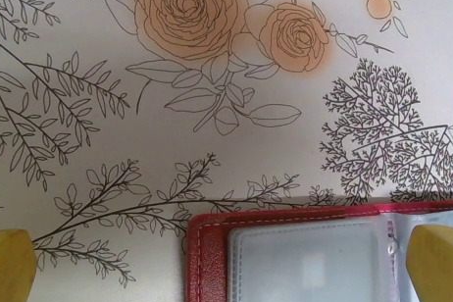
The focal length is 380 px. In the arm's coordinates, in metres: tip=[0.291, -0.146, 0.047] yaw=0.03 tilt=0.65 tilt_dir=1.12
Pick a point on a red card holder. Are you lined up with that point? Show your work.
Red card holder: pixel (208, 230)
Where the gripper would land if lowered straight down: (189, 222)
Offset right in the image: about 0.006 m
Offset up in the image: about -0.003 m
Image right, in the arm's axes = (cos(yaw), sin(yaw)) = (cos(0.03), sin(0.03)) = (1.000, 0.030)
Image up, in the arm's axes = (-sin(yaw), cos(yaw)) = (-0.030, 1.000)
Move = offset right * image right + offset up * image up = 0.006 * (1.000, 0.030) + (-0.003) * (-0.030, 1.000) = (0.006, -0.003) m
Target = tip + move = (0.291, -0.146) + (0.006, -0.003) = (0.297, -0.149) m
Length of the move = sqrt(0.006^2 + (-0.003)^2) = 0.007 m
Lined up (within 0.02 m)? 0.007 < 0.02, so yes
